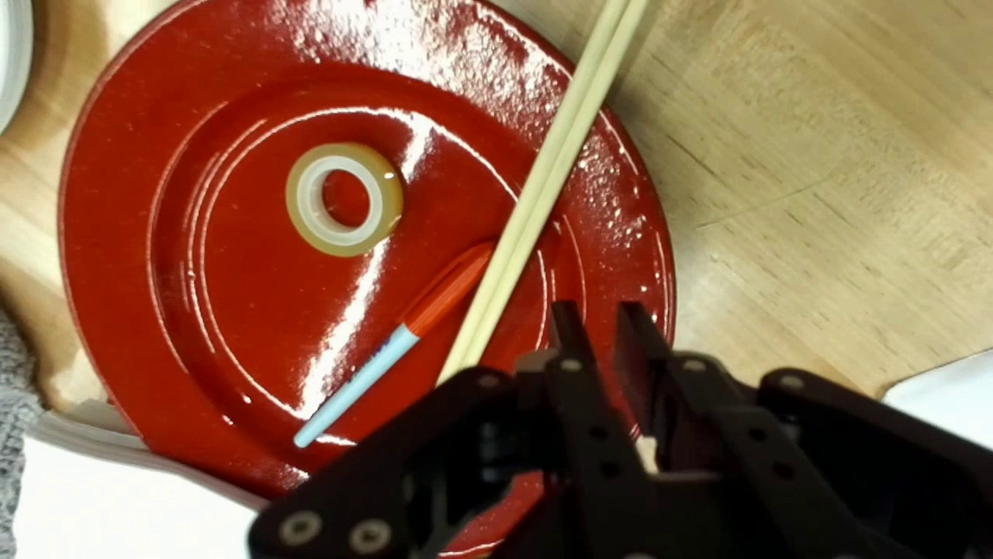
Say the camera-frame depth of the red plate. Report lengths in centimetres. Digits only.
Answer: 24.3
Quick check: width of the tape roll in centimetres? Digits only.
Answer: 4.7
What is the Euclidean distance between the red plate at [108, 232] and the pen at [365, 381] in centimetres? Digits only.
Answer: 12.6
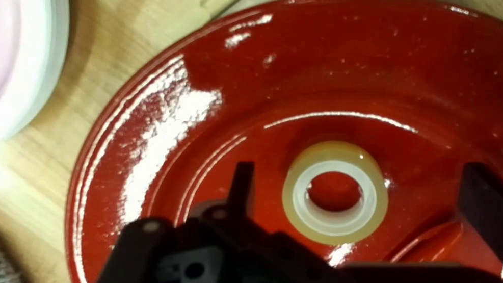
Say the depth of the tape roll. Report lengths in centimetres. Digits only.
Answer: 17.0
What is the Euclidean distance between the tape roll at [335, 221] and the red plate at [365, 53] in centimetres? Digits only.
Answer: 7.7
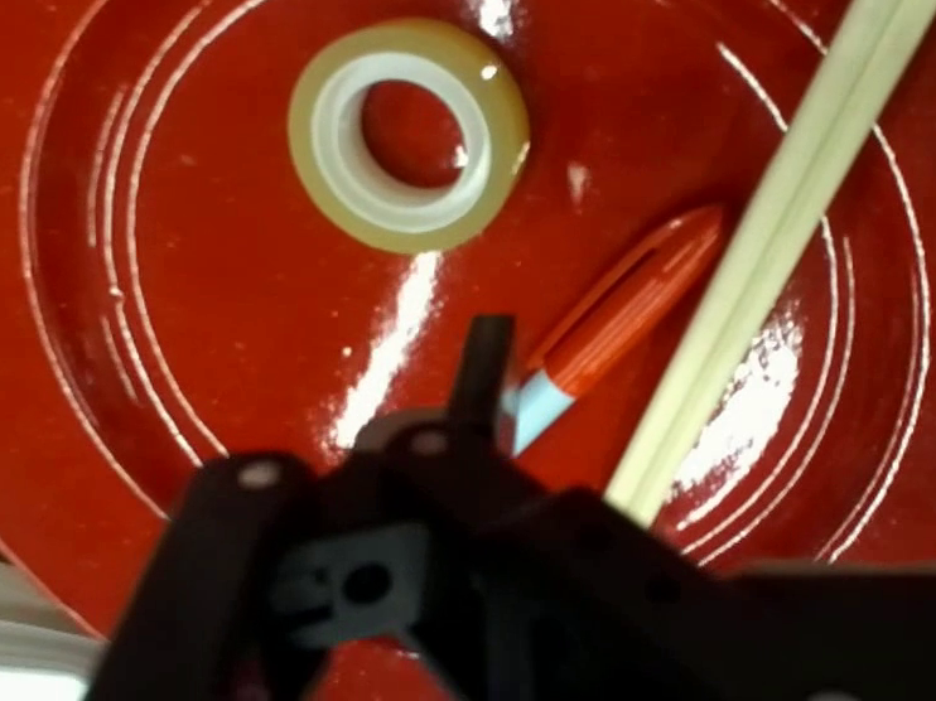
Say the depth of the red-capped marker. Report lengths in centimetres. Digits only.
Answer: 19.0
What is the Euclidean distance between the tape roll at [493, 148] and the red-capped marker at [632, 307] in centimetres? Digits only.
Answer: 4.3
